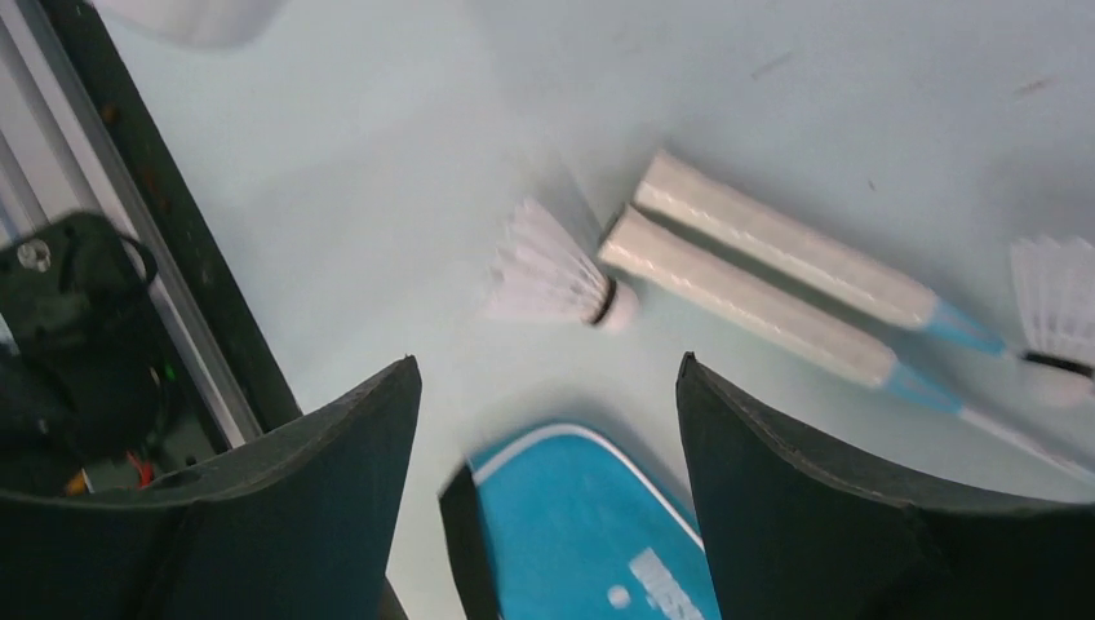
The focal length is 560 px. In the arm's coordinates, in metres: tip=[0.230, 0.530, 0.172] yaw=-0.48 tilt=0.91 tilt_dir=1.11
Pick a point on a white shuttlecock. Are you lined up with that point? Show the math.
White shuttlecock: pixel (1051, 264)
Spot straight below the gripper: (555, 345)
Offset right in the picture ~ 0.235 m
Offset up in the picture ~ 0.040 m
Picture right, in the arm's axes = (cos(yaw), sin(yaw)) = (cos(-0.48), sin(-0.48)) = (0.887, -0.462)
Picture up, in the arm's axes = (-sin(yaw), cos(yaw)) = (0.462, 0.887)
Move = offset right * picture right + offset up * picture up = 0.235 * (0.887, -0.462) + 0.040 * (0.462, 0.887) = (0.227, -0.073) m
Goal = tip + move = (0.230, 0.530) + (0.227, -0.073) = (0.457, 0.457) m
Distance to move = sqrt(0.227**2 + (-0.073)**2) = 0.238 m
Lined up (within 0.02 m)? 0.238 >= 0.02, so no
